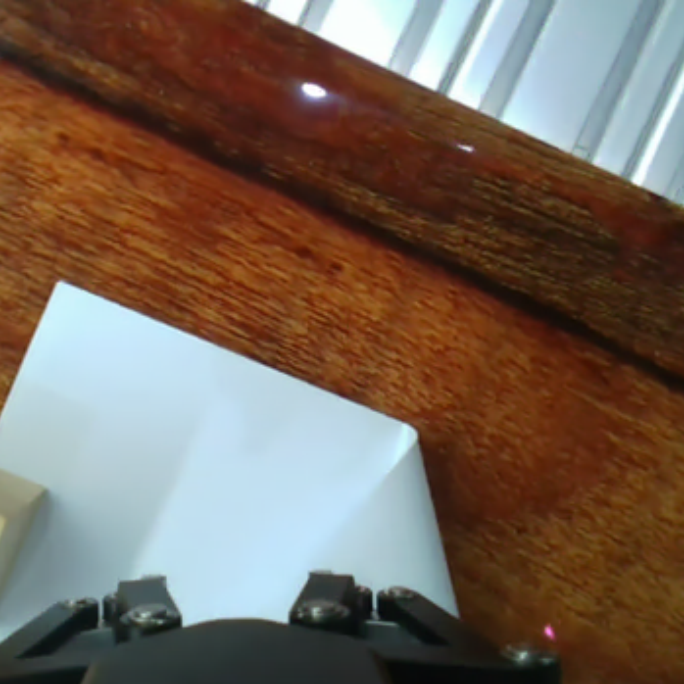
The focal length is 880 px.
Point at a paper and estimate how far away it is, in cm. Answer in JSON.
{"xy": [234, 483], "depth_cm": 34.4}
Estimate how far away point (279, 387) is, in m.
0.345
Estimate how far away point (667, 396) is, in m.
0.346
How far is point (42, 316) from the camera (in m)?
0.345
